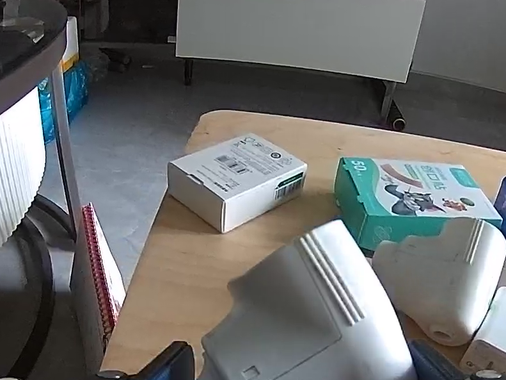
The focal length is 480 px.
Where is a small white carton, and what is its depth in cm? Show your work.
Pixel: (240, 178)
Edge pixels: (181, 203), (297, 158)
Apparent span = √((297 − 181)² + (203 − 158)²) = 124 px
Actual span ≈ 8.3 cm
Depth = focal length × actual span / apparent span = 480 × 8.3 / 124 = 32.1 cm
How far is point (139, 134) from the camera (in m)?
1.123
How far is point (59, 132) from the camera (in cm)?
63.4
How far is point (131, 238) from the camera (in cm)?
84.0
